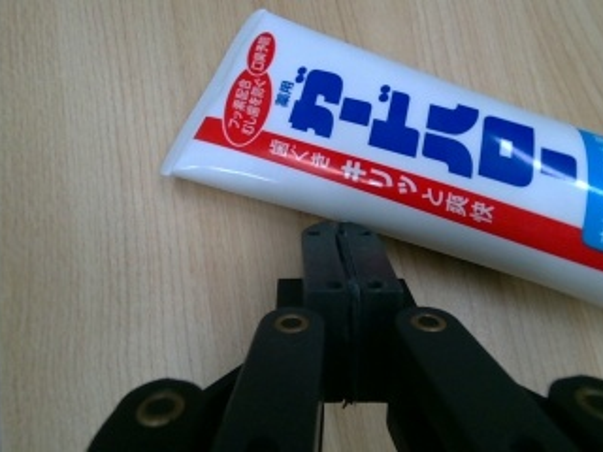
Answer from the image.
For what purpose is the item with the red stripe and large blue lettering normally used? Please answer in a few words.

Cleaning teeth.

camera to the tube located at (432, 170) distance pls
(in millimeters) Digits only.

103

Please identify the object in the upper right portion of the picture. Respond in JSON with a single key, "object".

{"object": "toothpaste tube"}

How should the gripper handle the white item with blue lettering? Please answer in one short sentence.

Grasp it gently so that its contents are not squeezed out.

